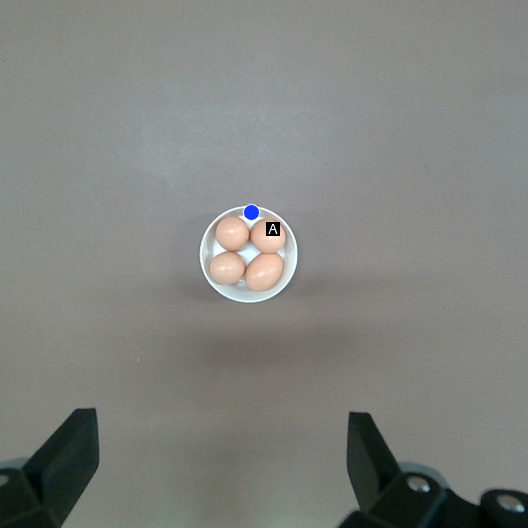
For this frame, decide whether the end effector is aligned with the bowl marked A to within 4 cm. no
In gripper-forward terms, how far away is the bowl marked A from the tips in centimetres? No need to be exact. approximately 39 cm
